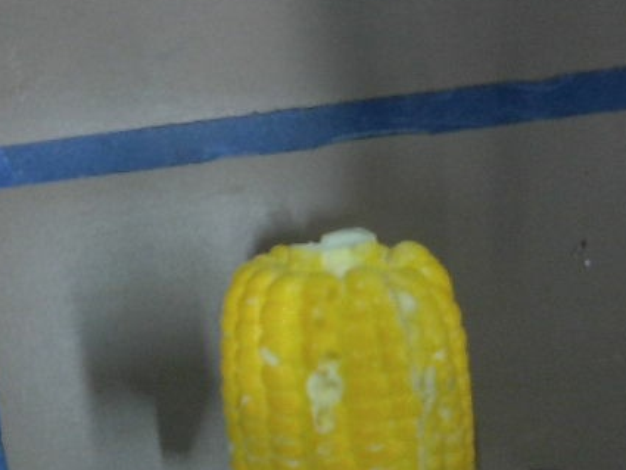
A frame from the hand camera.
camera-nearest of the point at [231, 96] and the point at [327, 392] = the point at [327, 392]
the point at [0, 408] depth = 6.4 in
the point at [338, 124] observed depth = 6.1 in
